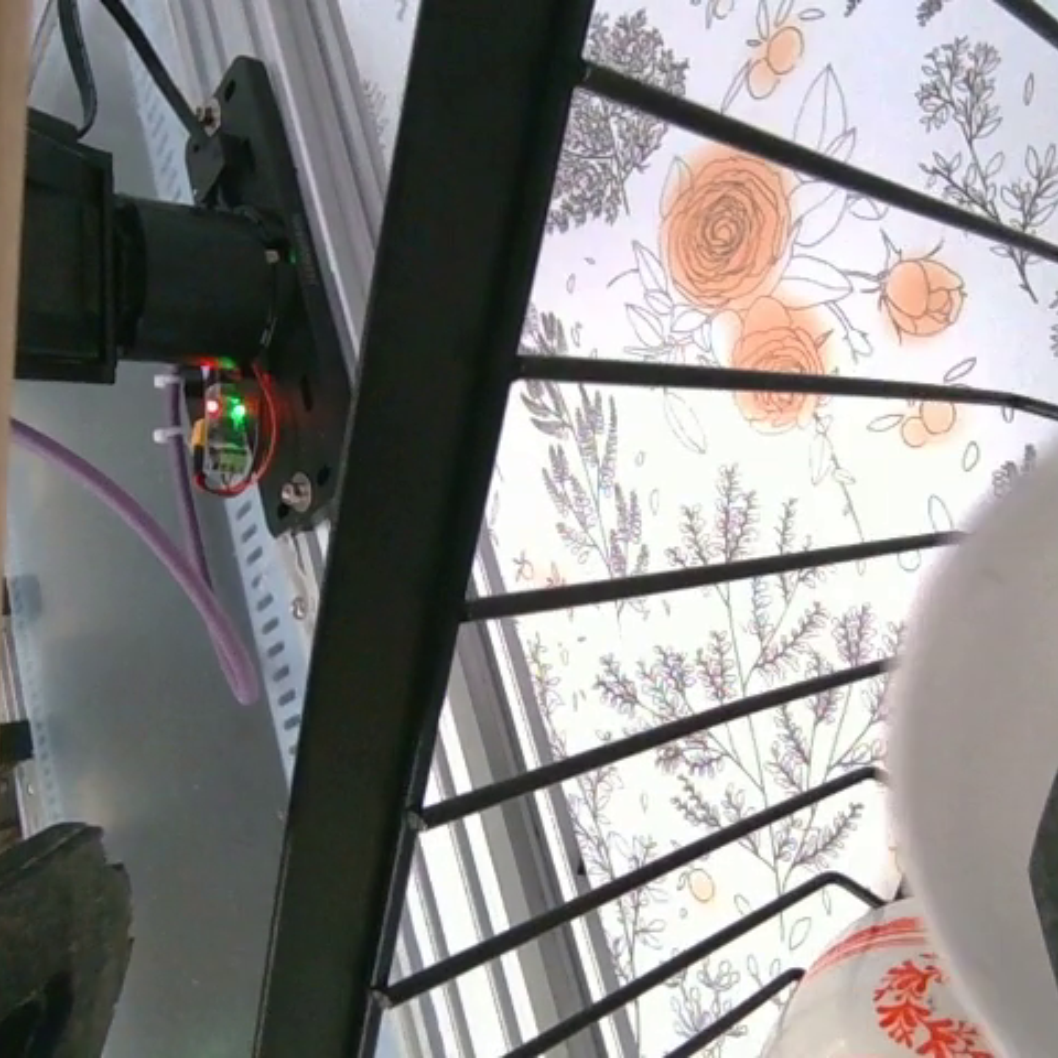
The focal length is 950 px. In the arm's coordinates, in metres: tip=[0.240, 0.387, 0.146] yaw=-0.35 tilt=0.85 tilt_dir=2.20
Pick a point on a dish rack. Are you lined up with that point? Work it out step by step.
Dish rack: pixel (497, 65)
Going straight down, the gripper lands at: (1052, 694)
Error right in the image: about 0.008 m (measured parallel to the ground, though from here the point appears left of the landing spot)
Error up in the image: about 0.073 m
Image right, in the arm's axes = (cos(yaw), sin(yaw)) = (cos(-0.35), sin(-0.35)) = (0.939, -0.343)
Image up, in the arm's axes = (-sin(yaw), cos(yaw)) = (0.343, 0.939)
Move = error right * image right + error up * image up = 0.008 * (0.939, -0.343) + 0.073 * (0.343, 0.939) = (0.033, 0.066) m
New position = tip + move = (0.240, 0.387) + (0.033, 0.066) = (0.273, 0.453) m
Distance to move = sqrt(0.033^2 + 0.066^2) = 0.074 m
Lined up (within 0.02 m)? 0.074 >= 0.02, so no
